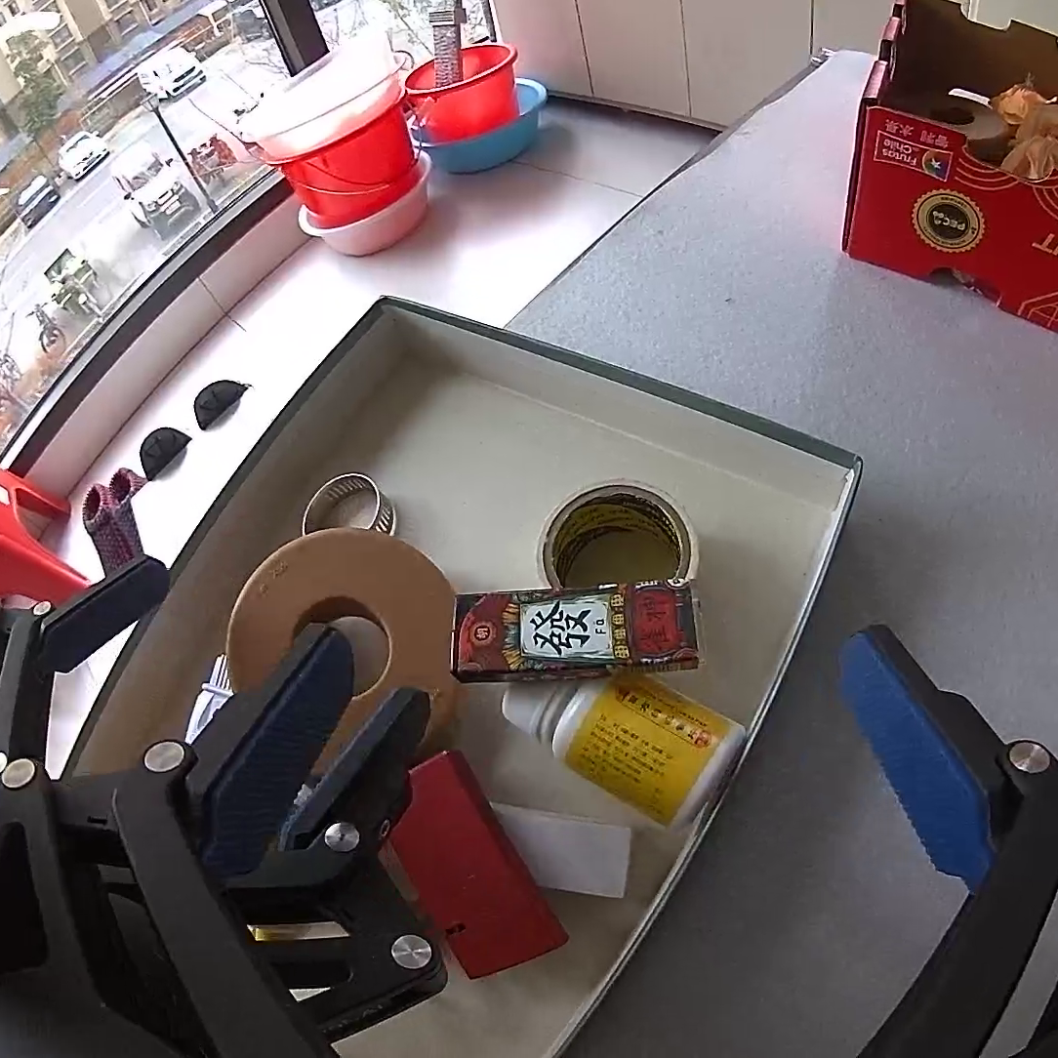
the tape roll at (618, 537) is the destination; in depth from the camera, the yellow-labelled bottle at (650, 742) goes farther
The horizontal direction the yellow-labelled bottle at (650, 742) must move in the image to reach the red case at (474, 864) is left.
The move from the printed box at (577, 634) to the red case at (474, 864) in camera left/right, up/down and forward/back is 0.03 m left, 0.07 m down and 0.01 m back.
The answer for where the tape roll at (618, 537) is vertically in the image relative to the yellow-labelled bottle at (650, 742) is up.
